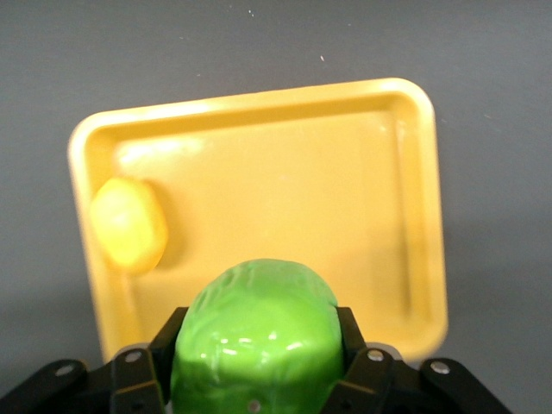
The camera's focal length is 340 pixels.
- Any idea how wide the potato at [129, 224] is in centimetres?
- 6.2 centimeters
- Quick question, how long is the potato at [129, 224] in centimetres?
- 8.8 centimeters
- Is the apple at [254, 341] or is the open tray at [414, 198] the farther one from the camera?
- the open tray
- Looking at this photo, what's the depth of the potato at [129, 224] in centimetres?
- 28.7 centimeters
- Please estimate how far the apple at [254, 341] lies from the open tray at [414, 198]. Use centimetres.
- 25.5 centimeters
